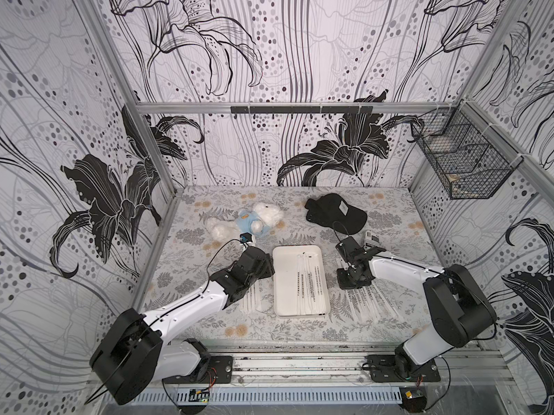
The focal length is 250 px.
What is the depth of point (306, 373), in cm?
75.8
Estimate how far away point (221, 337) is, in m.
0.82
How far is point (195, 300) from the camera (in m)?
0.53
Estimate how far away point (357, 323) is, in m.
0.84
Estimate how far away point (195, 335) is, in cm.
82.2
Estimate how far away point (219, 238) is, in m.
0.93
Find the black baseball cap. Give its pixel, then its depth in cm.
(331, 211), 107.4 cm
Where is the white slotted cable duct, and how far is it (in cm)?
(357, 396), 71.2 cm
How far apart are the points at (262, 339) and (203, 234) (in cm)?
49.2
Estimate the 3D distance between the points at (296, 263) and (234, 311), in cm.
28.5
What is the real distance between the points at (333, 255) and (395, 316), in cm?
29.6
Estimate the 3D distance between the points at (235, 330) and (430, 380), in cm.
59.9
